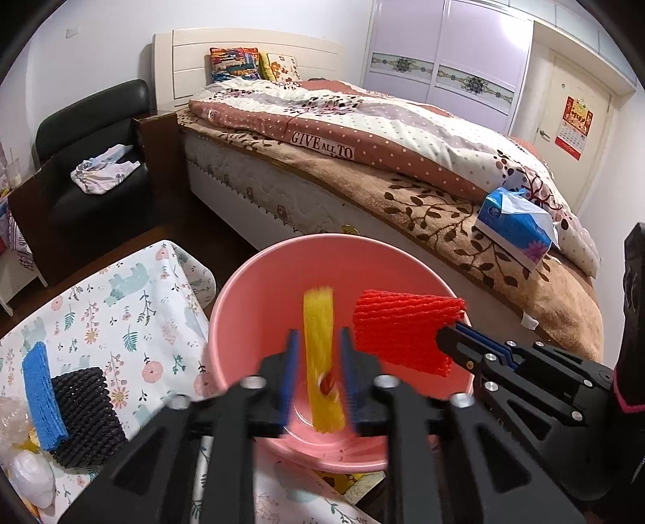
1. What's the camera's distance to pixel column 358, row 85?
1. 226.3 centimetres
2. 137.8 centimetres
1
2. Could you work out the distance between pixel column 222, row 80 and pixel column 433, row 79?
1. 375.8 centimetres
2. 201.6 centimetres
2
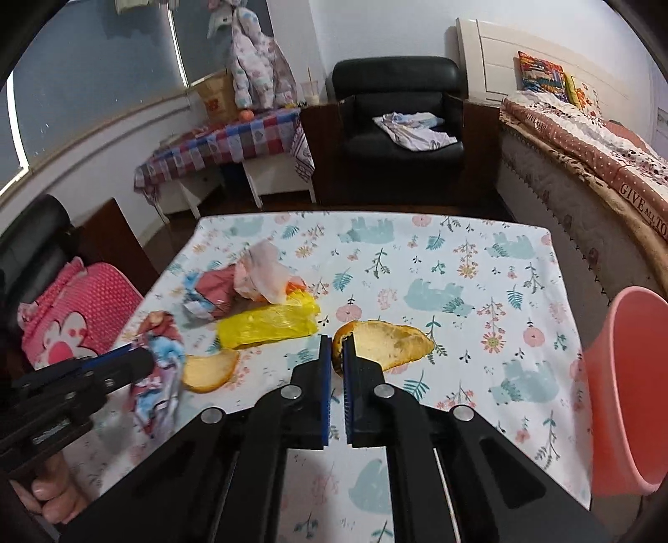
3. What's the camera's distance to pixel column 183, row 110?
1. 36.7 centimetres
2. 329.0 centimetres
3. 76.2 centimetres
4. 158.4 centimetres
4
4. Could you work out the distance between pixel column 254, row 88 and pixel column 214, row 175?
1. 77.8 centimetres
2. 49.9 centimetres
1
